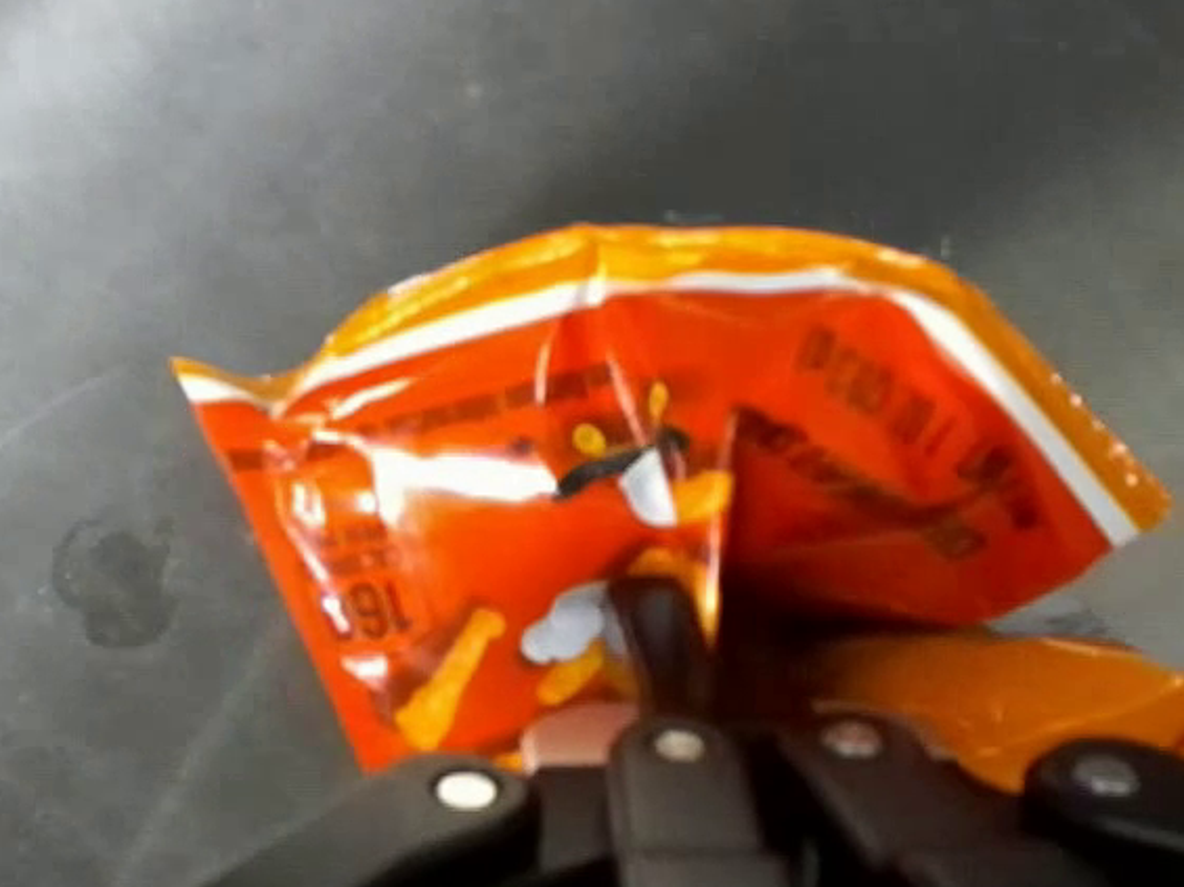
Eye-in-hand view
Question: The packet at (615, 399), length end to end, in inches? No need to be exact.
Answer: ~3 in

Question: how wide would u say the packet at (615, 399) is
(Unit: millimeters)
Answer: ~39 mm

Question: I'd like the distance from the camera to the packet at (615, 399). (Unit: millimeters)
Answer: ~149 mm

